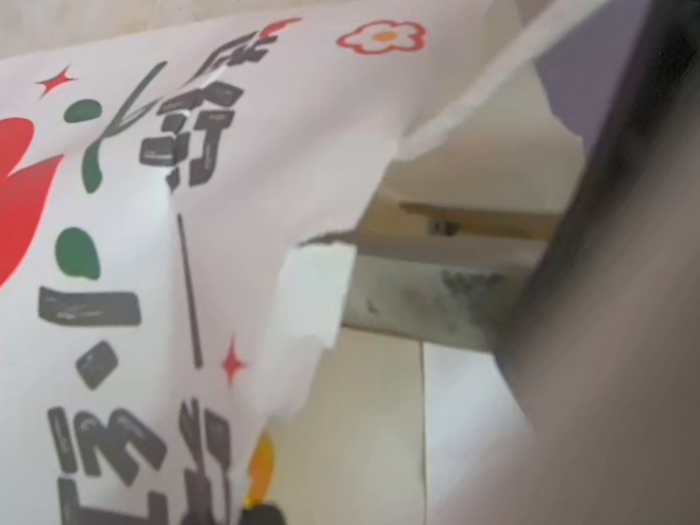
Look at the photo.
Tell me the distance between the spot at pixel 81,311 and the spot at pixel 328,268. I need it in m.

Around 0.054 m.

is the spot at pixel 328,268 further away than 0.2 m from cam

No.

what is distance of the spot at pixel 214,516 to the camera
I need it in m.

Around 0.095 m.

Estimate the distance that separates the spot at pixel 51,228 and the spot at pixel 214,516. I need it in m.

Around 0.072 m.

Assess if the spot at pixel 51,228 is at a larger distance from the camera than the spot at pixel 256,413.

Yes.

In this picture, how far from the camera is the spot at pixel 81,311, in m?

Around 0.129 m.

